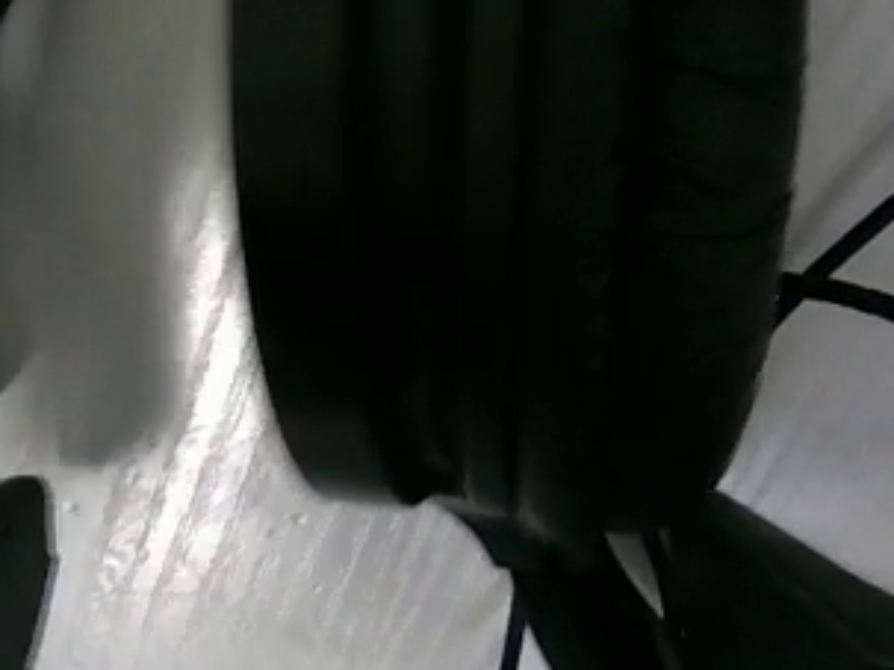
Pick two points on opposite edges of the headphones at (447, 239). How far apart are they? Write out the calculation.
Real size ~ 3.5 cm
Endpoints: (243, 239), (783, 239)
Size in pixels = 783 - 243 = 540 px
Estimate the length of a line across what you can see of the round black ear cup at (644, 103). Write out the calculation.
Real size ~ 1.6 cm
Endpoints: (535, 96), (797, 113)
Size in pixels = sqrt((797 - 535)**2 + (113 - 96)**2) = 263 px
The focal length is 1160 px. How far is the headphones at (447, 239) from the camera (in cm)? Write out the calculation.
Distance = focal length * real size / size in pixels = 1160 * 3.5 / 540 = 7.5 cm
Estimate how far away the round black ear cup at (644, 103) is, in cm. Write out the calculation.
Distance = focal length * real size / size in pixels = 1160 * 1.6 / 263 = 7.1 cm
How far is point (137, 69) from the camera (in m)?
0.13
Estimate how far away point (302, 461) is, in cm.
8.5
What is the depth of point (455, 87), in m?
0.07
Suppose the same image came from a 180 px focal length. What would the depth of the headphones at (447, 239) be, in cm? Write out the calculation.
Distance = focal length * real size / size in pixels = 180 * 3.5 / 540 = 1.2 cm
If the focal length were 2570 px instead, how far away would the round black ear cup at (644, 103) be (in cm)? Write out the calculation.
Distance = focal length * real size / size in pixels = 2570 * 1.6 / 263 = 15.6 cm
